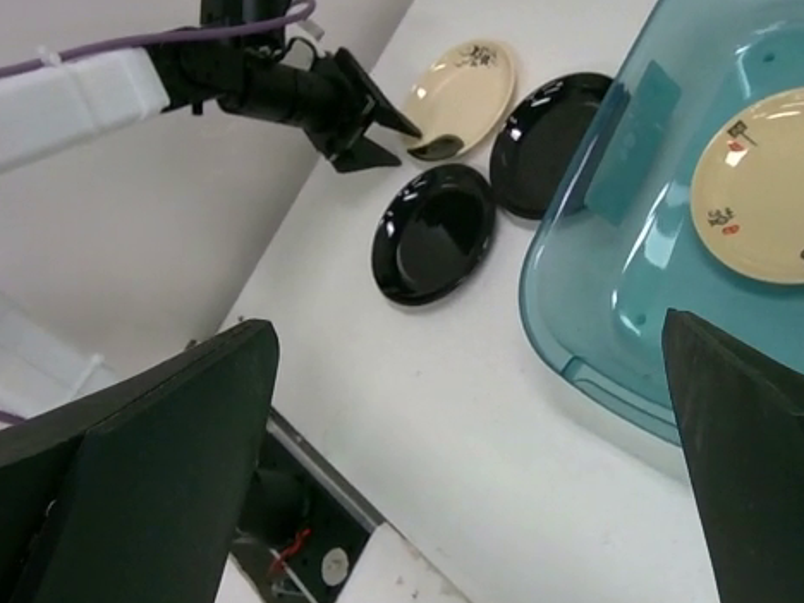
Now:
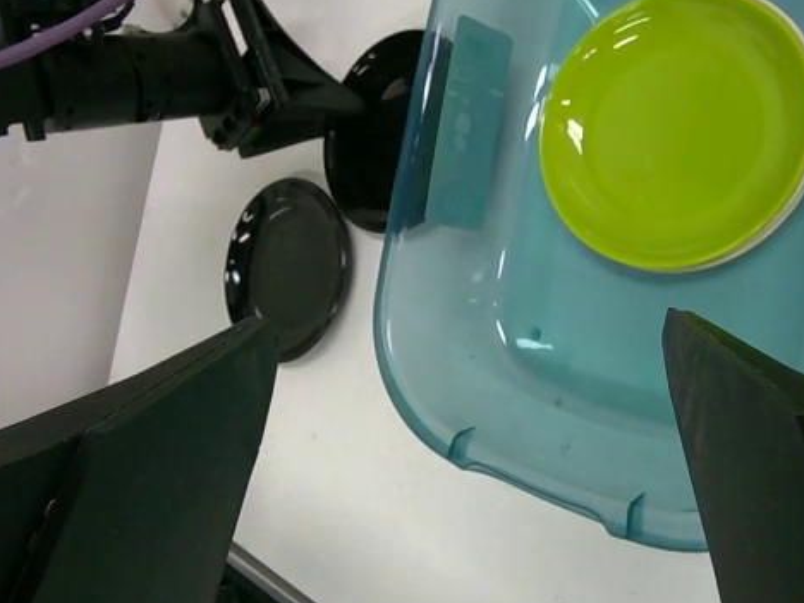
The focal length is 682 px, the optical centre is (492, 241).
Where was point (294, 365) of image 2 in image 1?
[419, 310]
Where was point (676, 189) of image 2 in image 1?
[789, 224]
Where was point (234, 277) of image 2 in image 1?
[388, 227]
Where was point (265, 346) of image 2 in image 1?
on the gripper
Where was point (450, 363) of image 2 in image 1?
[569, 319]
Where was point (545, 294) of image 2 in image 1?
[657, 290]
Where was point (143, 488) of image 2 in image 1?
on the gripper
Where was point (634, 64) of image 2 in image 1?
[778, 127]
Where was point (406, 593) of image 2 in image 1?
[467, 512]
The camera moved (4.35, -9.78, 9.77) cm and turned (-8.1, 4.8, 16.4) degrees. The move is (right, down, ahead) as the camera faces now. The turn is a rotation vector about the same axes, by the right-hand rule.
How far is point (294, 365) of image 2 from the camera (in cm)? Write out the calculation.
In image 1: (419, 310)
Lens distortion: small
Without the rotation = (419, 310) rotated by (8.1, -4.8, -16.4) degrees = (371, 241)
Shift in y = 241 − 365 = -124 px
Pixels from centre = 241 − 241 = 0 px
Depth = (focal length × move down − pixels from centre × move ahead) ÷ shift = (682 × (-9.78) − 0 × 9.77) ÷ (-124) = (-6669.96 − 0) ÷ (-124) = -6669.96 ÷ (-124) = 53.8 cm
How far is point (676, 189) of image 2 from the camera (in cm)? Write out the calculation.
In image 1: (789, 224)
Lens distortion: small
Without the rotation = (789, 224) rotated by (8.1, -4.8, -16.4) degrees = (699, 55)
Shift in y = 55 − 189 = -134 px
Pixels from centre = 55 − 241 = -186 px
Depth = (focal length × move down − pixels from centre × move ahead) ÷ shift = (682 × (-9.78) − (-186) × 9.77) ÷ (-134) = (-6669.96 − (-1817.22)) ÷ (-134) = -4852.74 ÷ (-134) = 36.2 cm
